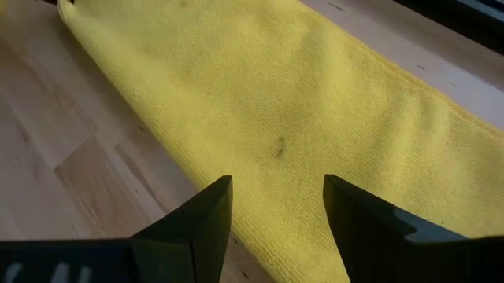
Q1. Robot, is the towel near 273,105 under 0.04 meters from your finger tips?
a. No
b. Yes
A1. a

